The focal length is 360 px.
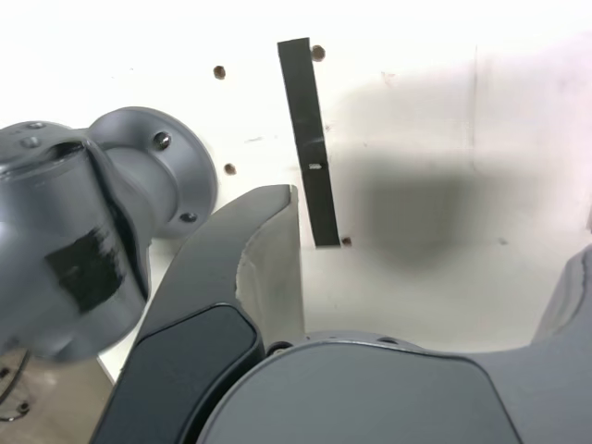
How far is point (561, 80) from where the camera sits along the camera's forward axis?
7.88 inches

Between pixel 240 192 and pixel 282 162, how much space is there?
1.68 inches

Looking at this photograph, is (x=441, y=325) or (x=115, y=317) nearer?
(x=115, y=317)

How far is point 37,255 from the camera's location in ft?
0.524

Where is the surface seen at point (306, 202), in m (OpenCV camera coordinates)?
(0.010, -0.015, 0.269)

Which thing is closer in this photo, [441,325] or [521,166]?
[521,166]

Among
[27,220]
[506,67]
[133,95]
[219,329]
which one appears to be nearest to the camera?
[219,329]

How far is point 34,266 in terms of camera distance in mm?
160

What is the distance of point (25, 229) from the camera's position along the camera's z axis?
0.154 m

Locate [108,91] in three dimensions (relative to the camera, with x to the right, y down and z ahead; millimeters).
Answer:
(-129, -92, 251)

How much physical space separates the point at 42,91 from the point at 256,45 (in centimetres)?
16.5

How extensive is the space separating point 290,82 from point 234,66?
37 mm

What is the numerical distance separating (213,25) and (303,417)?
0.746 ft

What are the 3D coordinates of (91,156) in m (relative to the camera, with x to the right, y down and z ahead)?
(-0.100, -0.032, 0.177)

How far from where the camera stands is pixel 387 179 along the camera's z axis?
248 millimetres

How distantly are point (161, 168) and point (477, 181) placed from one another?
0.212 metres

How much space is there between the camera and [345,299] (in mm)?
310

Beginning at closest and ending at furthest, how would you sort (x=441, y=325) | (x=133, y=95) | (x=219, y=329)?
(x=219, y=329)
(x=133, y=95)
(x=441, y=325)

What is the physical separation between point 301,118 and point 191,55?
81mm

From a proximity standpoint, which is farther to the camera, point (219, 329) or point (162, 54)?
point (162, 54)

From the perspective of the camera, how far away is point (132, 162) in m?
0.232

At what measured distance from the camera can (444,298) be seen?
291 millimetres

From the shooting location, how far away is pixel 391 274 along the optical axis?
288mm
